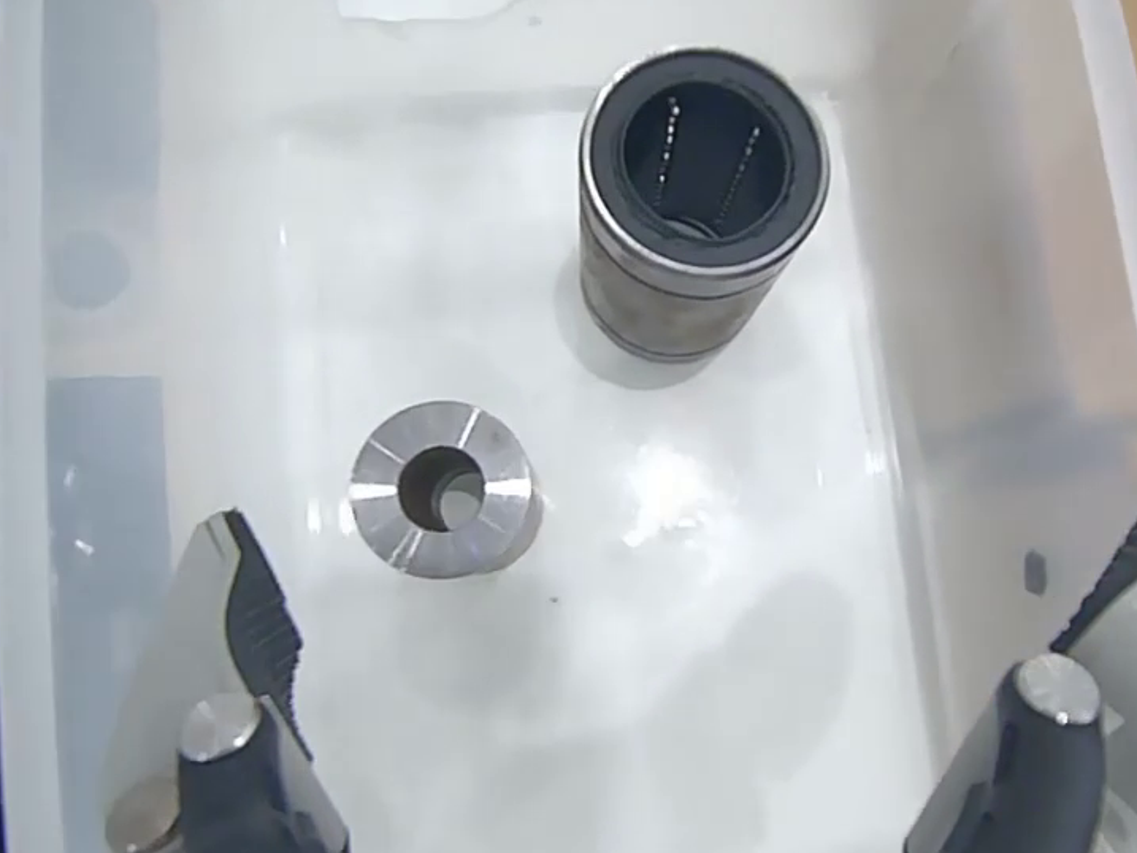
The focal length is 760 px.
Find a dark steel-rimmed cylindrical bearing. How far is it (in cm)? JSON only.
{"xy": [701, 154], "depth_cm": 17.6}
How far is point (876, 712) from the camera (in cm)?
21.3
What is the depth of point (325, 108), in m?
0.218
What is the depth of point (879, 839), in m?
0.209
